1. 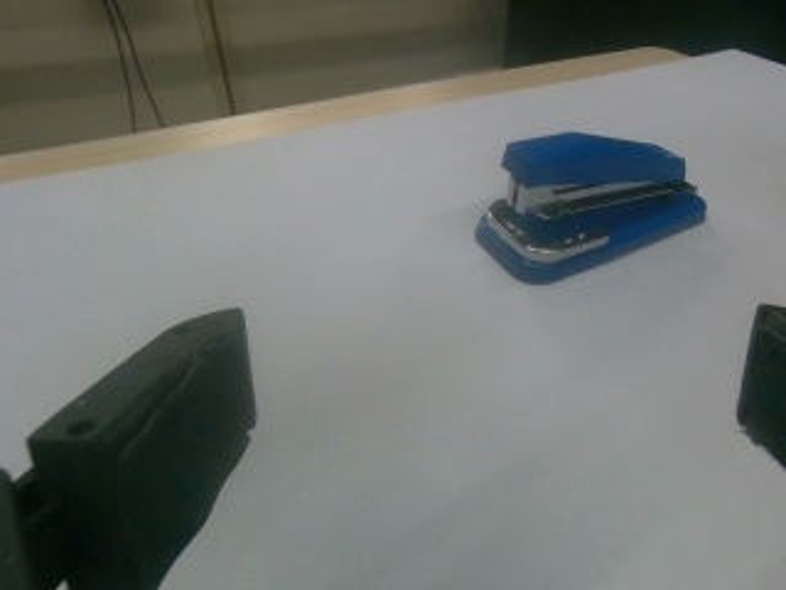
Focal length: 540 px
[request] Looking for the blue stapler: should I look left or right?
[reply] Right
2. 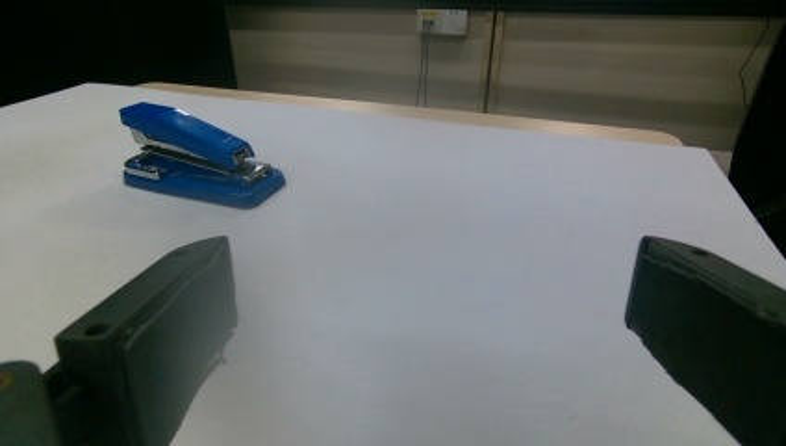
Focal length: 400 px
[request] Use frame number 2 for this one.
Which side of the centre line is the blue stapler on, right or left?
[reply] Left
